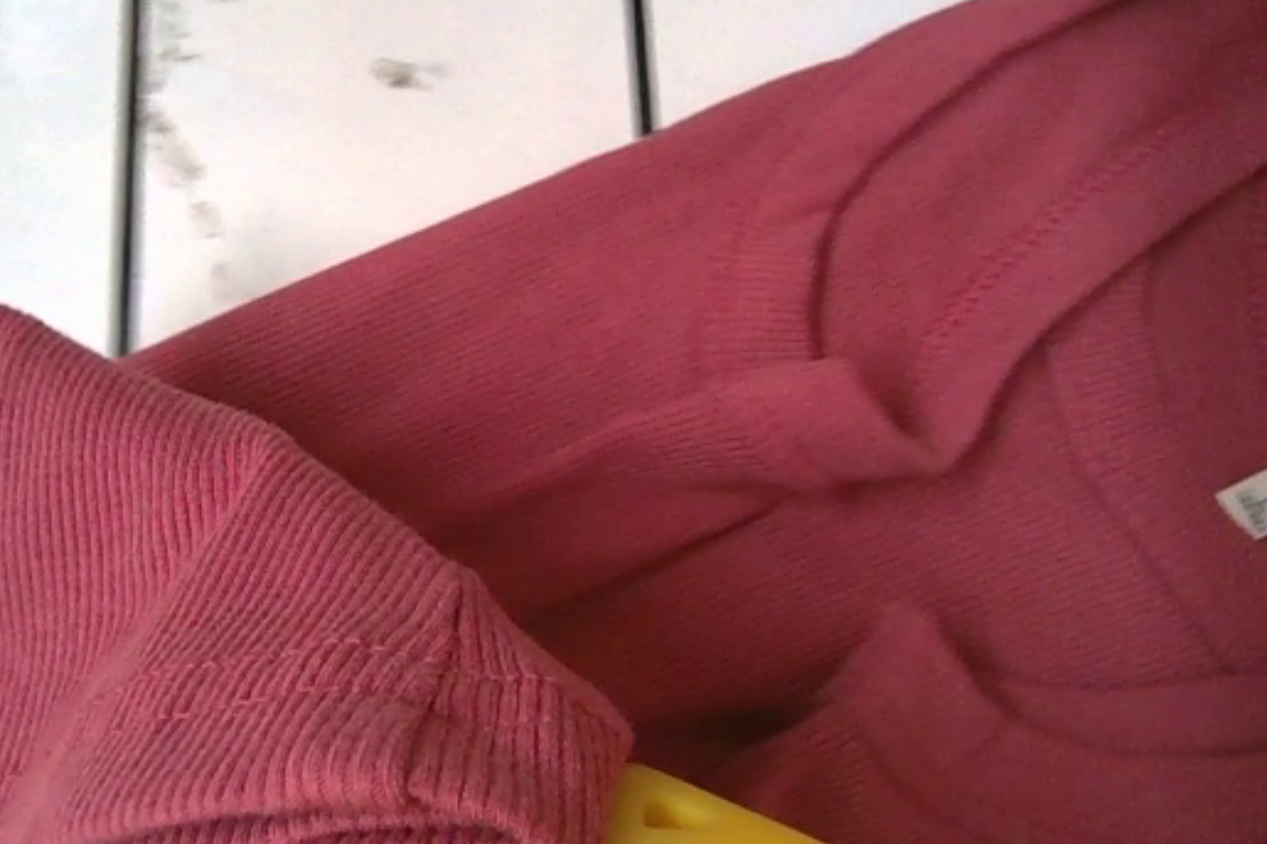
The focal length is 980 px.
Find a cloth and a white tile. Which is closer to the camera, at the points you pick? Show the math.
Cloth: at (793, 444), depth ≈ 15.4 cm
White tile: at (362, 79), depth ≈ 19.0 cm
Comparison: 15.4 < 19.0
Answer: cloth
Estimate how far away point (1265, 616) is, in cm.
17.1
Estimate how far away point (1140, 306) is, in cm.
18.1
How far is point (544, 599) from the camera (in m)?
0.16
